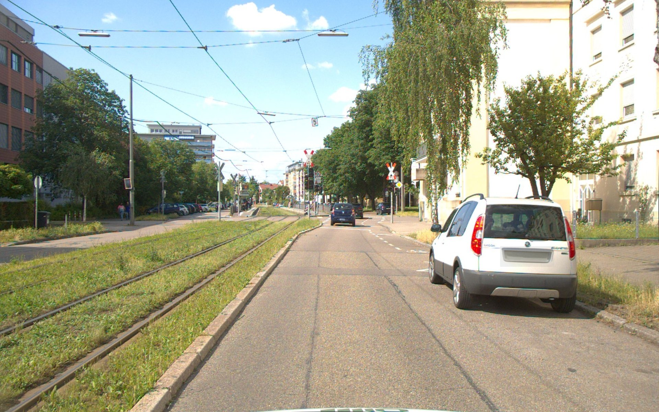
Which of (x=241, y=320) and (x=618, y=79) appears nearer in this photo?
(x=241, y=320)

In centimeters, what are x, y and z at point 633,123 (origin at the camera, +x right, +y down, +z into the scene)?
(1344, -338, 2495)

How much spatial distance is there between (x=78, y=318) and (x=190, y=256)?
8978 millimetres

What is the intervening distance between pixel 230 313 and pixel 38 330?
89.6 inches

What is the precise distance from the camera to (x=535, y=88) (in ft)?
81.6

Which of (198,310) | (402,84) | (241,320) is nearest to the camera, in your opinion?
(241,320)

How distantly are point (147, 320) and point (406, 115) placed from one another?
16395mm

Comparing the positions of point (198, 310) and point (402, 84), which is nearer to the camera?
point (198, 310)

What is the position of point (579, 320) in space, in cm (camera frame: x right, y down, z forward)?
(337, 154, 766)

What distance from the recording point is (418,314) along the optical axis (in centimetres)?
776

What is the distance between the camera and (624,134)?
25.6 meters

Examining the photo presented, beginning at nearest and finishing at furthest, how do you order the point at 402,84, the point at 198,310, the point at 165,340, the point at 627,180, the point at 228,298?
1. the point at 165,340
2. the point at 198,310
3. the point at 228,298
4. the point at 402,84
5. the point at 627,180

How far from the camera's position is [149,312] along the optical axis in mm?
7688

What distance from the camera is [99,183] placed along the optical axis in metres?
41.9

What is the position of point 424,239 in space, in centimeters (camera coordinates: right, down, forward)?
(363, 142, 2236)

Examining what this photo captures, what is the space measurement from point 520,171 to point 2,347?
2329 cm

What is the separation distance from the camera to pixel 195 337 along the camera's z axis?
5942mm

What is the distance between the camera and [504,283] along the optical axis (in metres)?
7.64

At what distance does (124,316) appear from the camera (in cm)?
740

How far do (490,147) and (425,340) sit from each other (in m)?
26.2

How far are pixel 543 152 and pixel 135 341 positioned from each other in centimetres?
2044

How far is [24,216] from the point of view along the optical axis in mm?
31620
